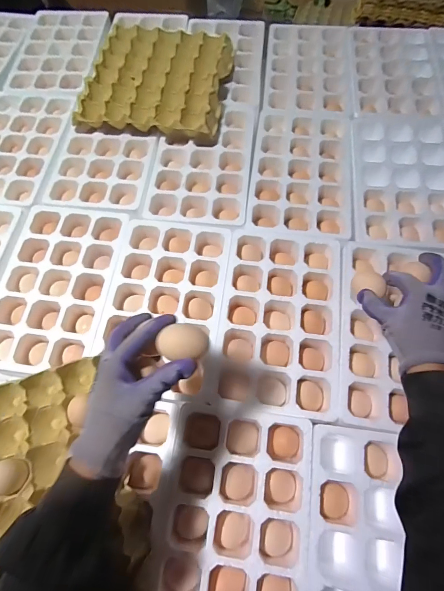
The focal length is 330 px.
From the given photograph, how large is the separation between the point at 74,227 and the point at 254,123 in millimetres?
420

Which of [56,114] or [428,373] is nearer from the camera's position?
[428,373]

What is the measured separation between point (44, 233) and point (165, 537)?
0.532m

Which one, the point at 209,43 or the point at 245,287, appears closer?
the point at 245,287

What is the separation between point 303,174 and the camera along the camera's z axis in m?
0.655

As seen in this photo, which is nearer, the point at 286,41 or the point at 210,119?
the point at 210,119

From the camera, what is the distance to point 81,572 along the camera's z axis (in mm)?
260

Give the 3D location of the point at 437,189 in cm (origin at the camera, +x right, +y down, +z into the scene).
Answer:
(40.8, -19.9, 63.2)

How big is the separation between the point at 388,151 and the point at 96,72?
629 millimetres

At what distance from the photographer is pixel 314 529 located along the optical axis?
1.293 ft

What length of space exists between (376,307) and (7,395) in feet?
1.682

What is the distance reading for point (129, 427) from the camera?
28.4 centimetres

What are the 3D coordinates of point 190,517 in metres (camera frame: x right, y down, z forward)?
(-0.041, 0.294, 0.423)

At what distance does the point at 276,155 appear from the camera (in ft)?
2.186

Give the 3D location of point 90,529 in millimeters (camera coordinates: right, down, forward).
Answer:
(-111, 197, 269)

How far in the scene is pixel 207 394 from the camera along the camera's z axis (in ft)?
1.543

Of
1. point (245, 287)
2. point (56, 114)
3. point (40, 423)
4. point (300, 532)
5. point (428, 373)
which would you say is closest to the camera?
point (428, 373)

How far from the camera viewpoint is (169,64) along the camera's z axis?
2.406 feet

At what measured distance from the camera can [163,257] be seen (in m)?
0.569

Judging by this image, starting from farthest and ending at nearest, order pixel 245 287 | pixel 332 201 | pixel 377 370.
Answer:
pixel 332 201
pixel 245 287
pixel 377 370

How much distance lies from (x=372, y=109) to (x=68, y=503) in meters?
0.866

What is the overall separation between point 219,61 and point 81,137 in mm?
332

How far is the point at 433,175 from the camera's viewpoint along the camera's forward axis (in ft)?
2.105
